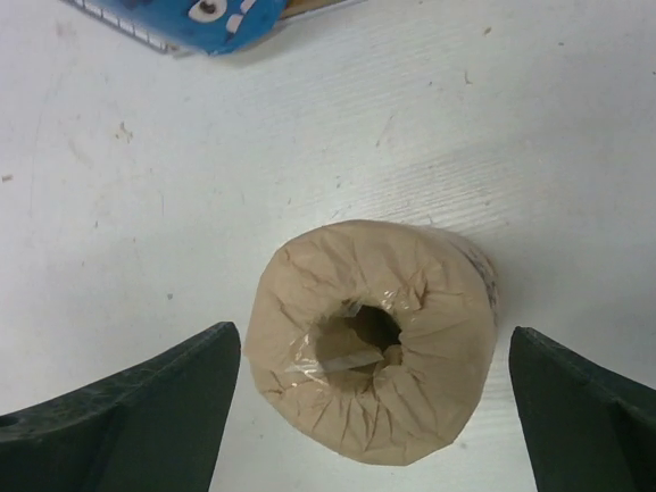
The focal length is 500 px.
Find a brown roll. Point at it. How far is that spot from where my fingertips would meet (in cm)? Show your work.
Where the fingertips would meet: at (372, 332), depth ≈ 14.9 cm
Brown roll: at (406, 285), depth ≈ 18.7 cm
Forward = object depth − fingertip depth = 18.7 − 14.9 = 3.8 cm
Right of the fingertips ≈ 1.2 cm
Down from the fingertips ≈ -1.3 cm
Straight-line distance = √(forward² + right² + down²) = √(3.8² + 1.2² + (-1.3)²) = 4.2 cm
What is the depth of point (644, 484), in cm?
7.4
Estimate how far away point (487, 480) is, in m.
0.303
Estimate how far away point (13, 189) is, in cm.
40.3
